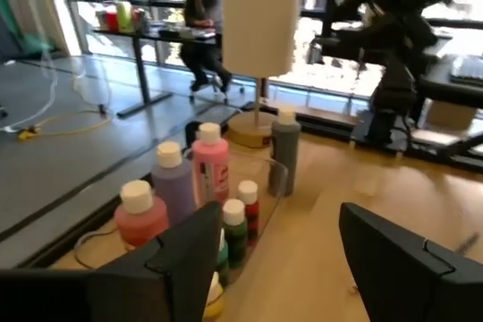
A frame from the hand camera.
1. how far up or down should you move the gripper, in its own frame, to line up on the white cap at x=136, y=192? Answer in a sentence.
The up/down offset of the white cap at x=136, y=192 from the tool axis, in the gripper's own frame, is 0.066 metres down.
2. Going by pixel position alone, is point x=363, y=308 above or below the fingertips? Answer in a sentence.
In the photo, point x=363, y=308 is below the fingertips.
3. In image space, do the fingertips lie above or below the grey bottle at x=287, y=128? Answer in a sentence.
In the picture, the fingertips are below the grey bottle at x=287, y=128.
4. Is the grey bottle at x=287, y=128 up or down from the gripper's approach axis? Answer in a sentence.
For pointing at the grey bottle at x=287, y=128, the required vertical shift in the tool frame is down.
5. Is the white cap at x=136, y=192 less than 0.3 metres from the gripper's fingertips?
Yes.
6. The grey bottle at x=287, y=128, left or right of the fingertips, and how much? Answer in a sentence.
The lateral offset of the grey bottle at x=287, y=128 from the gripper fingertips is 0.044 metres to the right.
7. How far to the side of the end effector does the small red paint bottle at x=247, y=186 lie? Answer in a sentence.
To line the gripper up with the small red paint bottle at x=247, y=186, it needs to move 0.019 metres to the left.
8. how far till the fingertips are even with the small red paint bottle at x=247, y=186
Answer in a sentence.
In the pointing direction, the distance still to close between the jaws and the small red paint bottle at x=247, y=186 is 0.262 metres.
